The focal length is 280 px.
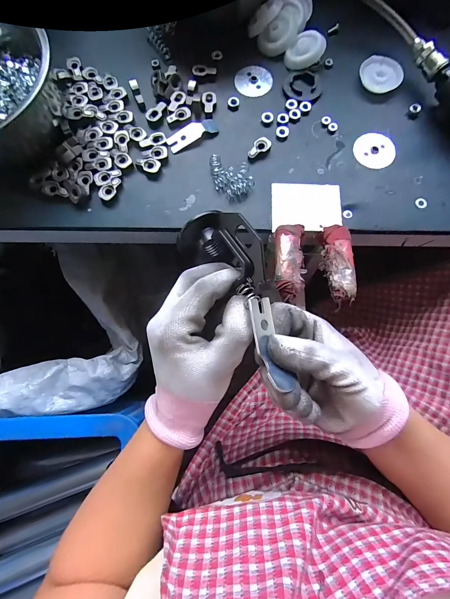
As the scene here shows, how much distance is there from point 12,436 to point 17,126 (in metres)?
0.329

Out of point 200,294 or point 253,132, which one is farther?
point 253,132

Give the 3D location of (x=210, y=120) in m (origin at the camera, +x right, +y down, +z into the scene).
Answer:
(-0.017, -0.209, 0.329)

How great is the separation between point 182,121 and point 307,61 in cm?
17.1

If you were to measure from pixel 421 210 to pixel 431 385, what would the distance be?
20.9cm

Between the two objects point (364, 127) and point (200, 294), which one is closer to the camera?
point (200, 294)

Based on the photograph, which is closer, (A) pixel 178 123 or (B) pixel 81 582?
(B) pixel 81 582

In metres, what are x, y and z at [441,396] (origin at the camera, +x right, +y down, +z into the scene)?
(0.258, 0.116, 0.335)

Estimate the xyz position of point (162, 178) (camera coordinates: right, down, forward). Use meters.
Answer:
(-0.070, -0.137, 0.318)

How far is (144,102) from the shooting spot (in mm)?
332

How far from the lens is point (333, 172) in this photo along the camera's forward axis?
0.318 metres

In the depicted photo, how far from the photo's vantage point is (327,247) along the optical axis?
27.2cm

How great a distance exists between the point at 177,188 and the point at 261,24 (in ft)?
0.761

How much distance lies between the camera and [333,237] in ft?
0.886

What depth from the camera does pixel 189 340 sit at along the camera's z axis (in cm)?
19.4

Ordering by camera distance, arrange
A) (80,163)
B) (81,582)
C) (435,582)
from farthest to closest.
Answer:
(80,163) > (81,582) > (435,582)

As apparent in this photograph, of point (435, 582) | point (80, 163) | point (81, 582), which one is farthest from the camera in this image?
point (80, 163)

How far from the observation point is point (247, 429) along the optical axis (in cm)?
33.0

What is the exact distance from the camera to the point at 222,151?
0.324 meters

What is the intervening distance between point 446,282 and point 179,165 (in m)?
0.380

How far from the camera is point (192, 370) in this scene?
0.196 m

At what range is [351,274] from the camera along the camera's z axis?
0.844ft

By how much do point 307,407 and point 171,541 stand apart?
132mm
